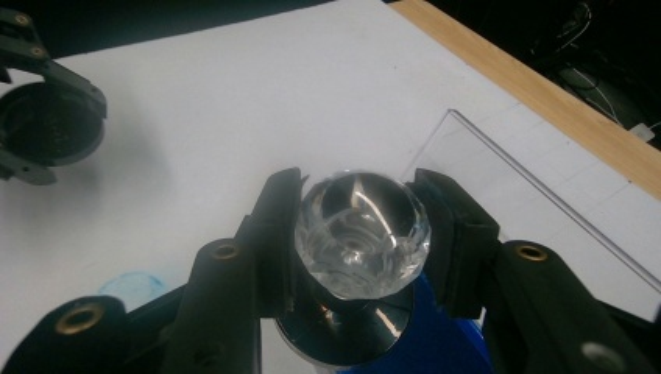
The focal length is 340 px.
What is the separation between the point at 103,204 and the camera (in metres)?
0.247

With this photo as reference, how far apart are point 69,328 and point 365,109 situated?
301mm

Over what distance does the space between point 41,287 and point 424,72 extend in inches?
14.98

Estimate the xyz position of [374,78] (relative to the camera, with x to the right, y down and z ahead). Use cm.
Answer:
(4.9, -11.7, 36.2)

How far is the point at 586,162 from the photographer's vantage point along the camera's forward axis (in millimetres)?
303

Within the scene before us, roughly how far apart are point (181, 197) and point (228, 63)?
0.177 meters

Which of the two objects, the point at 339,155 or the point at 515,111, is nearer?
the point at 339,155

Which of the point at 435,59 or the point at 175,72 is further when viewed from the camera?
the point at 435,59

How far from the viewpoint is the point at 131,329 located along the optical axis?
6.2 cm

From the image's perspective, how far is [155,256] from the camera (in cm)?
22.5

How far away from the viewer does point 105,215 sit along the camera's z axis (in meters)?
0.241

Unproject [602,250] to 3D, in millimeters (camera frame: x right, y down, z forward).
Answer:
(120, 27, 148)

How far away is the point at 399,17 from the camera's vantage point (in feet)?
1.465

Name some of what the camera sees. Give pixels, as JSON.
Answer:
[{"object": "clear faceted-knob stamp", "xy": [359, 234]}]

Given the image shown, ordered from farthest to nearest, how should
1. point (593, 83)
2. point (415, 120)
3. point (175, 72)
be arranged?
point (593, 83) > point (175, 72) > point (415, 120)

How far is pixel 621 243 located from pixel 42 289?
0.399m

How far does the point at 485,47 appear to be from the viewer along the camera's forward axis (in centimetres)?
45.1

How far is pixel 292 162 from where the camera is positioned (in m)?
0.282
